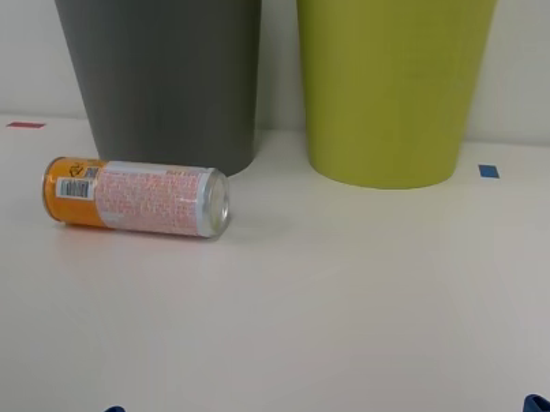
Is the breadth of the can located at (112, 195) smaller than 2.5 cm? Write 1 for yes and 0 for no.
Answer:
0
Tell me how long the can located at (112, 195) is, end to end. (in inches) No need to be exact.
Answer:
5 in
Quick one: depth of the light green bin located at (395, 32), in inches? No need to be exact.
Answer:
17 in
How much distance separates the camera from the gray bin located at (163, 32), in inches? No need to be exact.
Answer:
17 in
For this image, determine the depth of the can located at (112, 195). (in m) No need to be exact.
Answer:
0.40 m
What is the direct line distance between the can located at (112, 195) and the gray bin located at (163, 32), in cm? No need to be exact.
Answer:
15 cm
